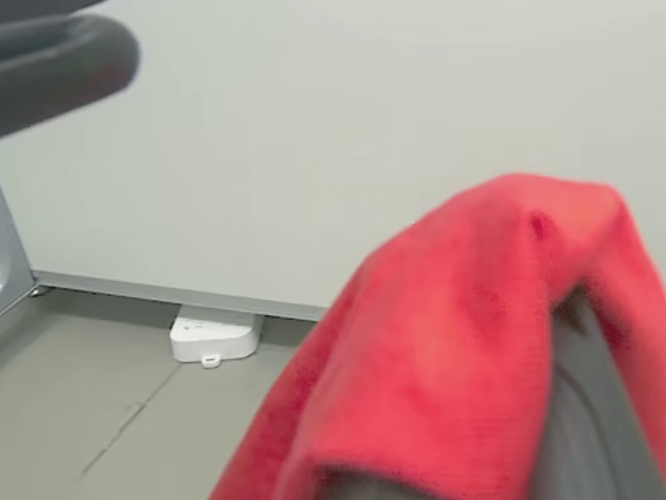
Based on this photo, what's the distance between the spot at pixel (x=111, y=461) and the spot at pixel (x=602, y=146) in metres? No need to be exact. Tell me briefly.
They're about 0.55 metres apart.
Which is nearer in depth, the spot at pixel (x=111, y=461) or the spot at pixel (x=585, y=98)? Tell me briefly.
The spot at pixel (x=585, y=98), by the look of it.
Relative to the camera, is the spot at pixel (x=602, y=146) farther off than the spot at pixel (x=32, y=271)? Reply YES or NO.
NO
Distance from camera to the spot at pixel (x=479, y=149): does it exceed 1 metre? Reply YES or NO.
NO
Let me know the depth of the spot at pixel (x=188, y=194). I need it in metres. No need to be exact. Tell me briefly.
I'd say 0.79 metres.
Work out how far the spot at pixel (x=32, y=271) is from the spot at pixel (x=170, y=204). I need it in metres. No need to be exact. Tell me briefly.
Estimated: 0.24 metres.
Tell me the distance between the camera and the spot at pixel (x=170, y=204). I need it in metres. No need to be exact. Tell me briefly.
Somewhere near 0.81 metres.
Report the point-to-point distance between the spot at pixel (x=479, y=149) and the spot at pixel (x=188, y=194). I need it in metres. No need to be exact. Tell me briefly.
Close to 0.31 metres.
